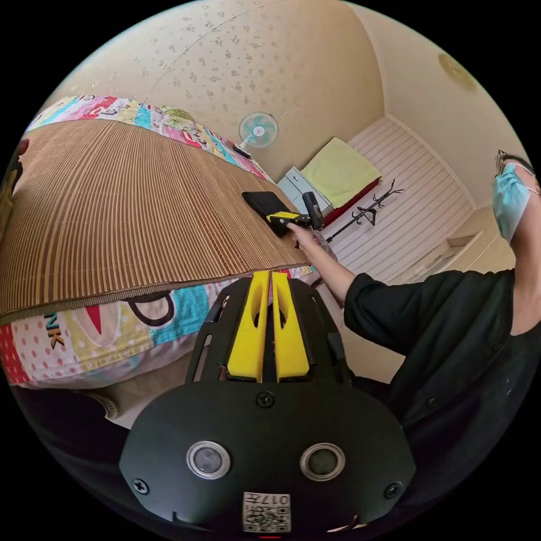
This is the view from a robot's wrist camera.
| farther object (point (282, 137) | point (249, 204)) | point (282, 137) |
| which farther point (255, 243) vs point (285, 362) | point (255, 243) |
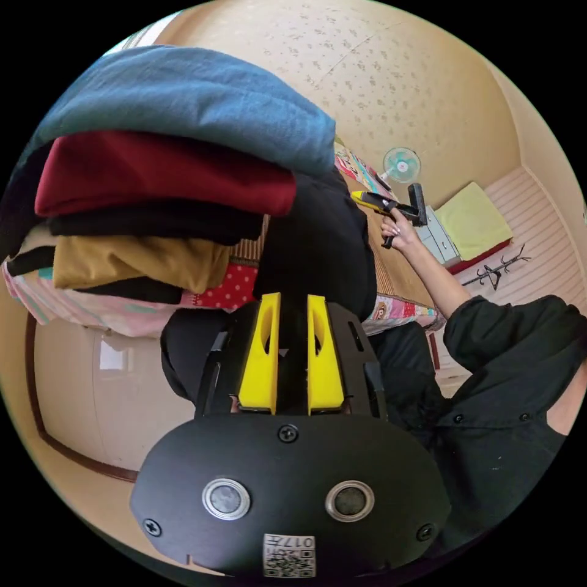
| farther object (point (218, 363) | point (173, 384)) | point (173, 384) |
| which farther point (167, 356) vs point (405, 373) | point (405, 373) |
